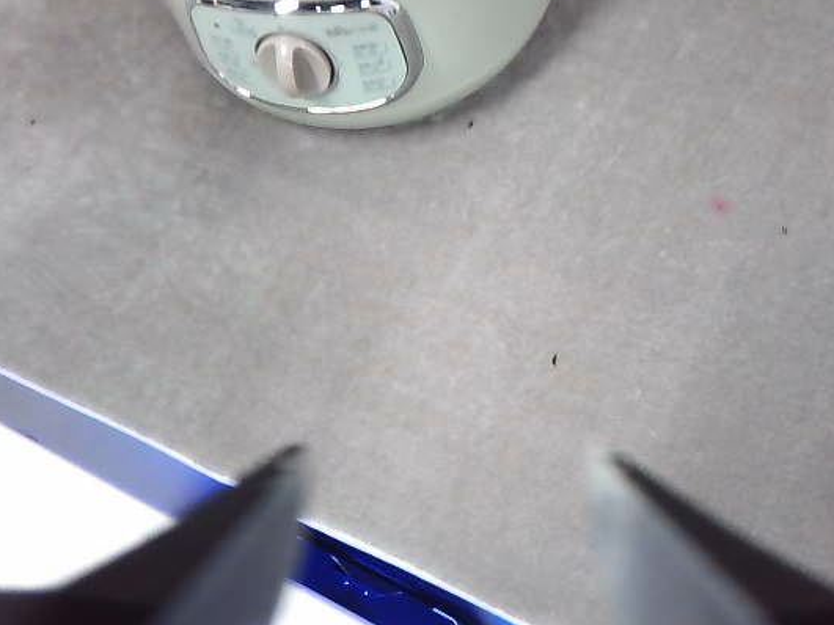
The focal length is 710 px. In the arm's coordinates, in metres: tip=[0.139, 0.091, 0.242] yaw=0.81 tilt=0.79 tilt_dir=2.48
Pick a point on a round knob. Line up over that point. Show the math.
Round knob: pixel (296, 63)
Spot straight below the gripper: (500, 572)
Offset right in the picture ≈ -0.098 m
Offset up in the picture ≈ 0.234 m
Picture right, in the arm's axes = (cos(yaw), sin(yaw)) = (cos(0.81), sin(0.81)) = (0.689, 0.724)
Picture up, in the arm's axes = (-sin(yaw), cos(yaw)) = (-0.724, 0.689)
Move = offset right × picture right + offset up × picture up = -0.098 × (0.689, 0.724) + 0.234 × (-0.724, 0.689) = (-0.237, 0.090) m
New position = tip + move = (0.139, 0.091) + (-0.237, 0.090) = (-0.098, 0.181) m
Distance to move = √((-0.237)² + 0.090²) = 0.254 m
Lined up before moving (within 0.02 m)? 0.254 ≥ 0.02, so no
